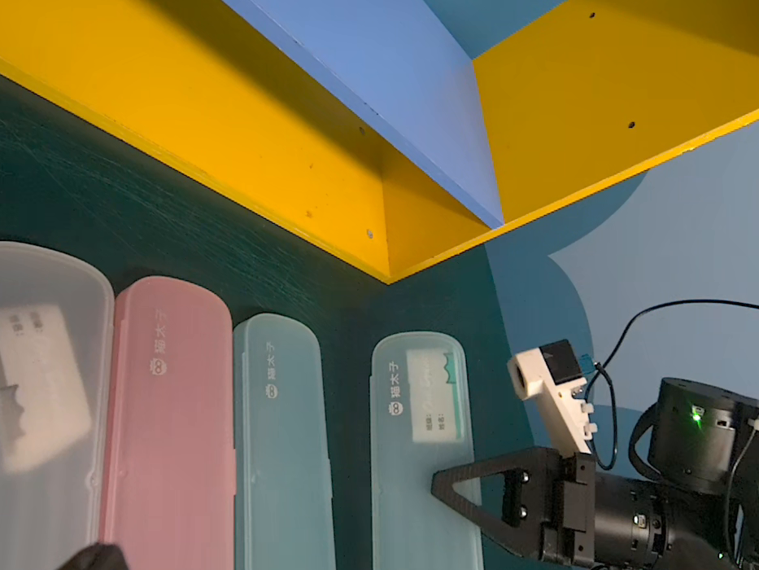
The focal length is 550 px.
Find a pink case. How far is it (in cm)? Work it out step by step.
Position in the image: (167, 514)
Endpoints: (108, 481), (234, 481)
Size in the image = 234 - 108 = 126 px
Physical size ≈ 7.3 cm
Distance from the camera = focal length * physical size / size in the image = 550 * 7.3 / 126 = 31.9 cm
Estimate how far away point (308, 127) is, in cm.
53.1
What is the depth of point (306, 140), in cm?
52.1
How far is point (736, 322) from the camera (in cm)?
69.1
